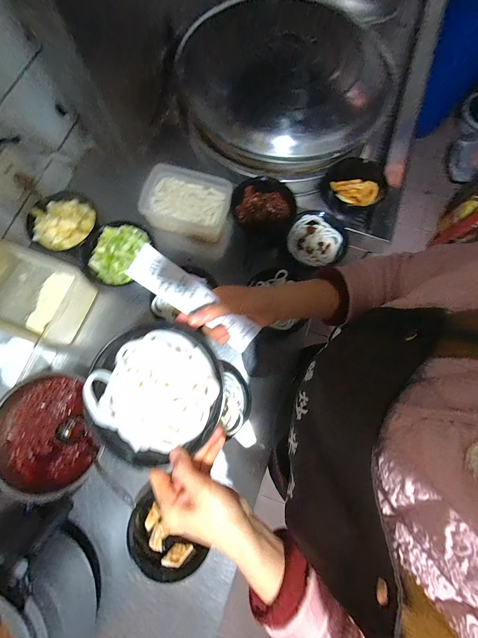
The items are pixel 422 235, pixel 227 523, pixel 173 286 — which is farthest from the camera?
pixel 422 235

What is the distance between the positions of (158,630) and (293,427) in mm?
593

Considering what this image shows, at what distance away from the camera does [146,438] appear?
12.37 inches

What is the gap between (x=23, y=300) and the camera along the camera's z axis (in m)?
0.649

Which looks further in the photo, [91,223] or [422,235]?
[422,235]

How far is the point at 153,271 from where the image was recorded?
366 mm

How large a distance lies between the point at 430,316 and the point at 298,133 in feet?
2.225

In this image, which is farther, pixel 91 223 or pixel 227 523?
pixel 91 223

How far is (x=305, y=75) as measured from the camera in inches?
29.18

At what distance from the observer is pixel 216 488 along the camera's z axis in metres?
0.276

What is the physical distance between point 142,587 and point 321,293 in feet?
2.312

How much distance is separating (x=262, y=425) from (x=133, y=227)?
0.585 m

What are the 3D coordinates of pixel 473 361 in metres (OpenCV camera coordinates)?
(0.158, 0.029, 0.168)

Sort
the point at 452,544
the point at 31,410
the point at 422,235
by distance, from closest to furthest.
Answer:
the point at 452,544, the point at 31,410, the point at 422,235

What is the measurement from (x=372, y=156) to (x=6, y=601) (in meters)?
1.275

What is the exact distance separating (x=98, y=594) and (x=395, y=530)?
26.09 inches

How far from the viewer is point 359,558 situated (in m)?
0.176

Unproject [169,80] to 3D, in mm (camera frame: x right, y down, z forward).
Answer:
(-226, -781, 820)

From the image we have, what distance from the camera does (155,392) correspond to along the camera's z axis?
321 millimetres

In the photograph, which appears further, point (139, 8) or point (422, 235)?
point (422, 235)

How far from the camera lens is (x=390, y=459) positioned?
0.532 ft

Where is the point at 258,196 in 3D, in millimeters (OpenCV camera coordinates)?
(50, -317, 651)

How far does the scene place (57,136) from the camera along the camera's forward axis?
2.336 feet
